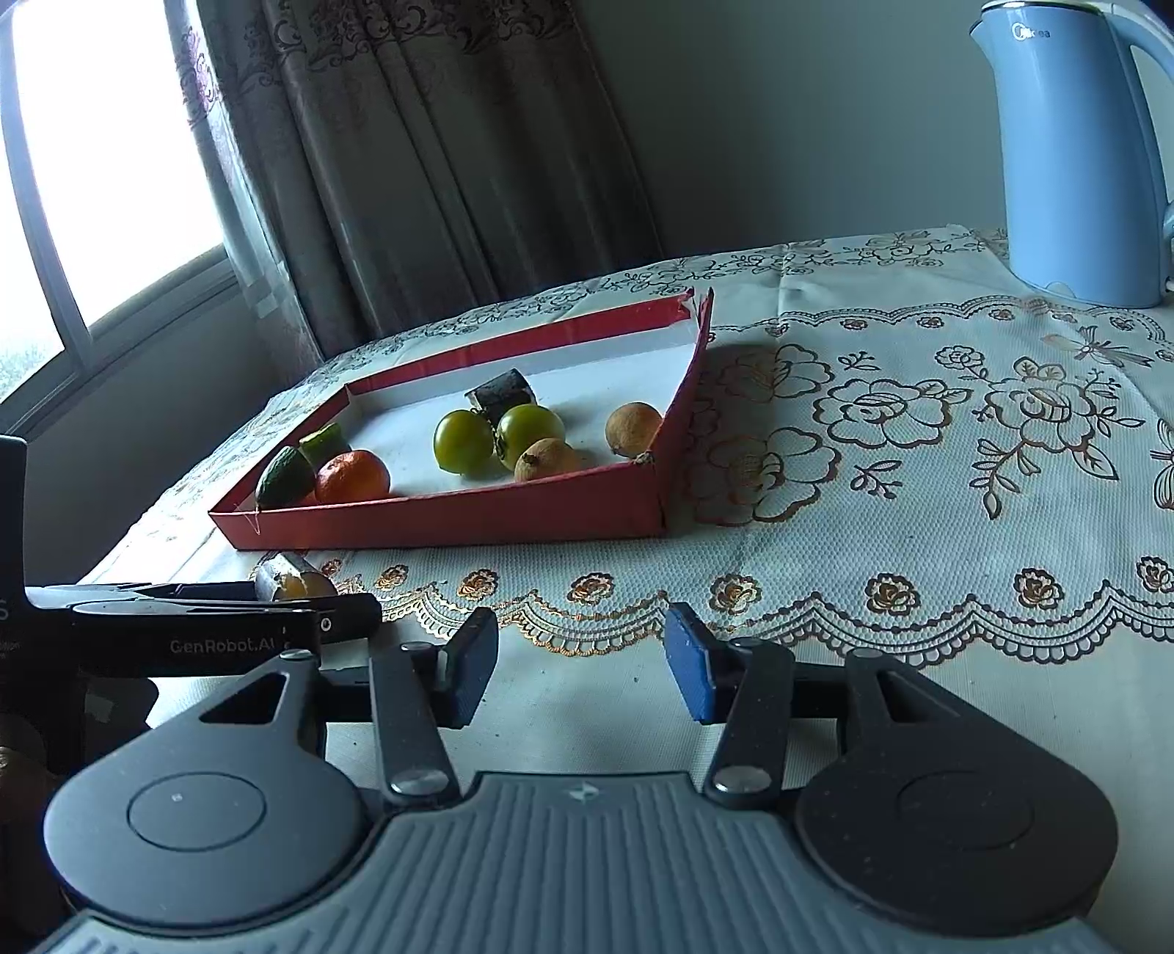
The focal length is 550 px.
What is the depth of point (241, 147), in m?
0.632
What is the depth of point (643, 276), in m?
0.549
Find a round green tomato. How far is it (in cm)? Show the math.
Position in the image: (462, 442)
Edge pixels: (464, 409), (464, 474)
Span in pixels = 474 - 409 = 65 px
Actual span: about 3.5 cm
Depth = focal length * actual span / span in pixels = 550 * 3.5 / 65 = 29.6 cm
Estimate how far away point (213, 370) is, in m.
0.855
